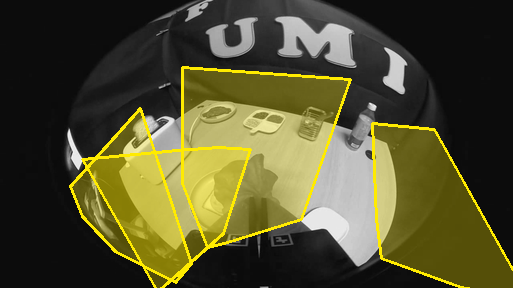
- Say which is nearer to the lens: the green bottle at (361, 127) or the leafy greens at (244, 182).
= leafy greens
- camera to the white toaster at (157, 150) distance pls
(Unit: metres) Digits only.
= 0.311
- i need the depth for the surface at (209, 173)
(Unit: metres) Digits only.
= 0.339
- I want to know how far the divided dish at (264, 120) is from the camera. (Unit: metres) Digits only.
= 0.562
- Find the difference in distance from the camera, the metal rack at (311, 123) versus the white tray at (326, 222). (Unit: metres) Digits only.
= 0.189
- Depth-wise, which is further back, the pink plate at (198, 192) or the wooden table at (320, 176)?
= wooden table
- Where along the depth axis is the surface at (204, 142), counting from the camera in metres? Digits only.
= 0.492
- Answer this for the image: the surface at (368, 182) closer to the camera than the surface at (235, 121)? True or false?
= true
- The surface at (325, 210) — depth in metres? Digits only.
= 0.264
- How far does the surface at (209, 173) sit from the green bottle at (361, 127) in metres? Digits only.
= 0.518
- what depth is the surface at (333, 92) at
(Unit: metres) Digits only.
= 0.504
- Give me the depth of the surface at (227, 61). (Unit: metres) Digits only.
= 0.579
